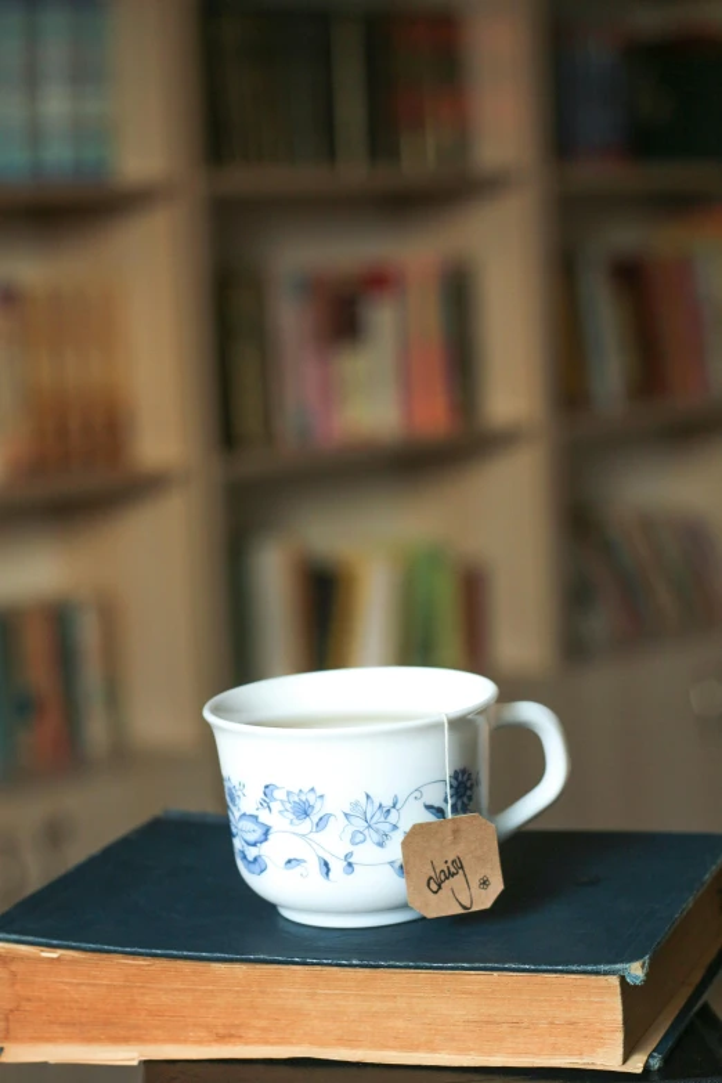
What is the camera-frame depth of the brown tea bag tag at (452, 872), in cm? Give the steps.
Opposite edges: (445, 818), (459, 914)
Real span parallel to the image plane: about 3.0 cm
Span in pixels = sqrt((459 - 445)^2 + (914 - 818)^2) = 97 px
Focal length: about 2660 px
Depth = focal length * real span / span in pixels = 2660 * 3.0 / 97 = 82.3 cm
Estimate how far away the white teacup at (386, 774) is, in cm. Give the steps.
Opposite edges: (218, 765), (570, 765)
Real span parallel to the image plane: about 10.8 cm
Span in pixels = 570 - 218 = 352 px
Depth = focal length * real span / span in pixels = 2660 * 10.8 / 352 = 81.6 cm
